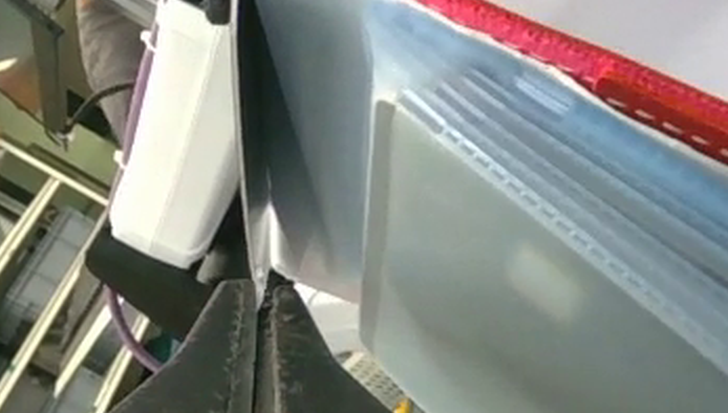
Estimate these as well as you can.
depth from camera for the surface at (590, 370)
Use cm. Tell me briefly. The surface at (590, 370) sits 10.6 centimeters from the camera.
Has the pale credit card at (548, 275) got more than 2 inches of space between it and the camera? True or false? True.
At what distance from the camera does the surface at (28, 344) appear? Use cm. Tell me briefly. The camera sees the surface at (28, 344) at a depth of 386.4 centimeters.
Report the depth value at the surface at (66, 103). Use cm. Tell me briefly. From the viewpoint of this photo, the surface at (66, 103) is 75.9 centimeters away.
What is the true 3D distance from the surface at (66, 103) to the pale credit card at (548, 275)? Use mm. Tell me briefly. Straight-line distance, the surface at (66, 103) to the pale credit card at (548, 275): 720 millimeters.
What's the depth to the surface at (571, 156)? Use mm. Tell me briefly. Along the camera's viewing axis, the surface at (571, 156) is 91 millimeters out.
